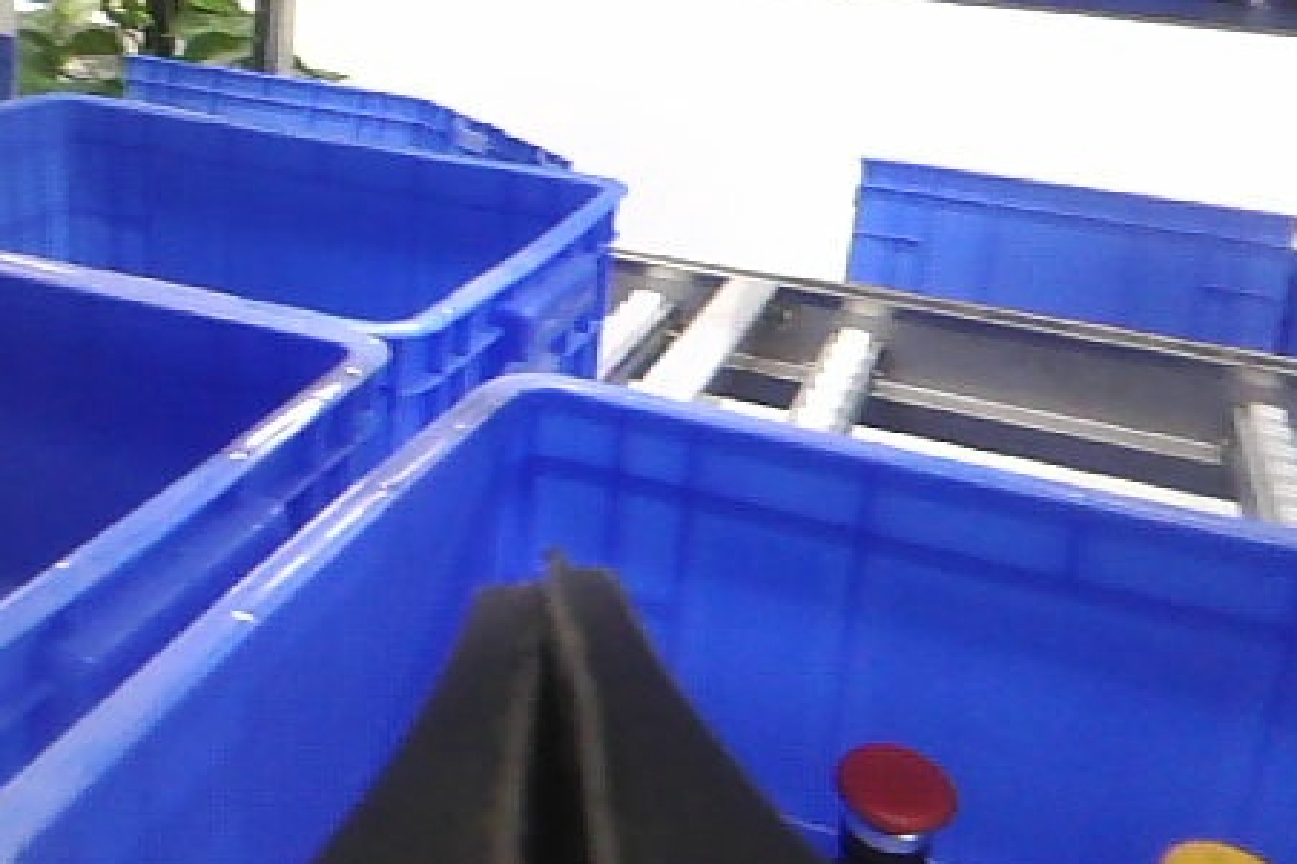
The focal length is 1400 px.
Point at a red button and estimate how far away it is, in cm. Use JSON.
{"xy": [893, 787], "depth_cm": 43.5}
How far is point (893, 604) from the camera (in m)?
0.483
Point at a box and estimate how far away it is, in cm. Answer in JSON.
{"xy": [276, 228], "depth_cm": 88.7}
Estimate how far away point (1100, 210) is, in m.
1.137
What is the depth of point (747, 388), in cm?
109.9
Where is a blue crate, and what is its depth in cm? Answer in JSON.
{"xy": [32, 446], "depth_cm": 60.1}
